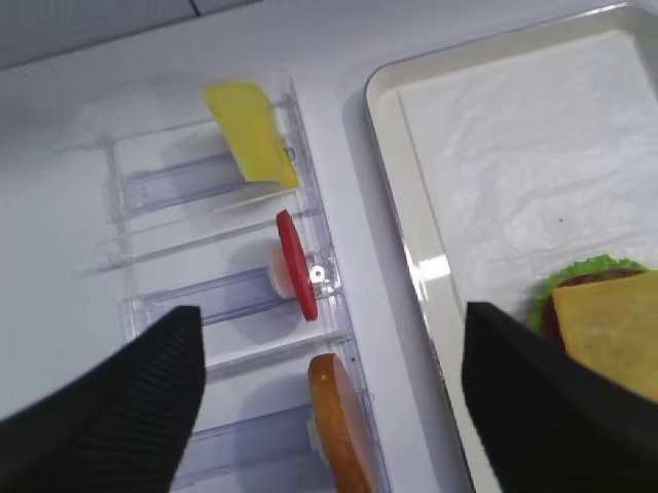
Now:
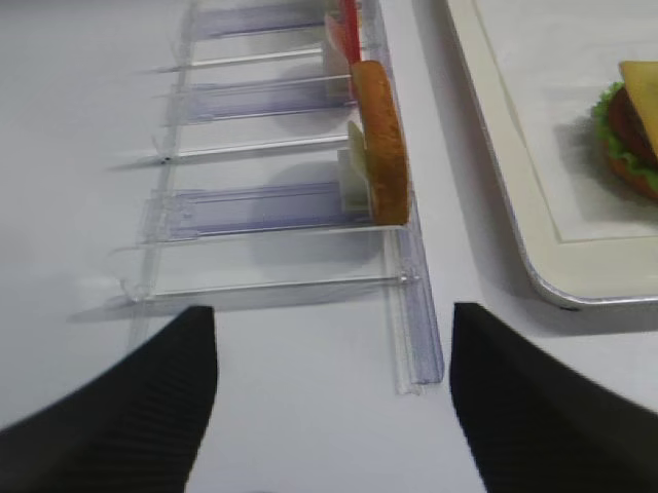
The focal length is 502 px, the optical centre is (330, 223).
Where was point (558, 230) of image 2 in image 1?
hidden
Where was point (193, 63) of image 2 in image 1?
[132, 255]
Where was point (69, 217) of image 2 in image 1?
hidden
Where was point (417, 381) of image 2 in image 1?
out of view
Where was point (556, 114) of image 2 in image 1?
[495, 296]
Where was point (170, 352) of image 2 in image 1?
on the gripper
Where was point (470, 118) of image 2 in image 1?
[417, 304]
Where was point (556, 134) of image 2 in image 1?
hidden
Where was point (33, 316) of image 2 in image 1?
out of view
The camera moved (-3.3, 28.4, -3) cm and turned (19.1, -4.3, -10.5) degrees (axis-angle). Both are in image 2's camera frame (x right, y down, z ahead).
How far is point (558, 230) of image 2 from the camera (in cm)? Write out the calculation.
Same point in image 1: hidden, so can't triangulate
Depth ≈ 31.6 cm
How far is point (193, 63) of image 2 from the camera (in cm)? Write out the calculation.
Same point in image 1: (132, 255)
Lens distortion: small
Corrected for the turn = (132, 255) rotated by (-19.1, 4.3, 10.5) degrees = (144, 393)
Parallax in y = 393 - 63 = 330 px
Pixels from centre = 393 - 223 = 170 px
Depth = (focal length · move down - pixels from centre · move ahead) / parallax = (502 · 28.4 - 170 · (-3)) / 330 = (14256.8 - (-510)) / 330 = 14766.8 / 330 = 44.7 cm
